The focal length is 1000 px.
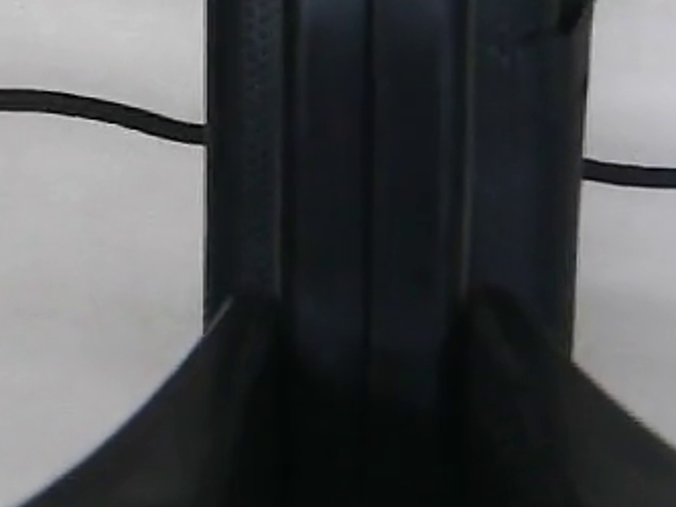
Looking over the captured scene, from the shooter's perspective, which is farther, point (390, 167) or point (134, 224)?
point (134, 224)

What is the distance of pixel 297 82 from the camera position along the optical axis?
10.5 cm

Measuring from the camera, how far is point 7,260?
0.354 m

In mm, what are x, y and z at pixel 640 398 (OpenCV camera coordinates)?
(97, 46, 331)

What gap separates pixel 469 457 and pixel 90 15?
29.3cm

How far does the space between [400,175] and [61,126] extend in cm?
26.4

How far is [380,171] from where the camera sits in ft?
0.343

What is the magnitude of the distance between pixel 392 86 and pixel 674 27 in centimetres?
23.9

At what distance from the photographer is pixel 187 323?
1.141ft

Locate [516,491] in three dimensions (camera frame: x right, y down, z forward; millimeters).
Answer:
(13, 17, 74)

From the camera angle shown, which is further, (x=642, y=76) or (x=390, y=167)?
(x=642, y=76)

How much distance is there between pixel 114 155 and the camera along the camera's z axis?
344 millimetres

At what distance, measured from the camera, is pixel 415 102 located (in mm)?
104

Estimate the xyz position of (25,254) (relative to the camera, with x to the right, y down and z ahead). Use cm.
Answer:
(-10.9, 0.0, 35.3)

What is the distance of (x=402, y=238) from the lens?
105mm

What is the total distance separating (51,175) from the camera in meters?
0.348

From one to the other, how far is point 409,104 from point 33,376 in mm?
285

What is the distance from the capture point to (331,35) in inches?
4.07

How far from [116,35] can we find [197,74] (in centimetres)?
3.2

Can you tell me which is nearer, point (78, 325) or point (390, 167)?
point (390, 167)
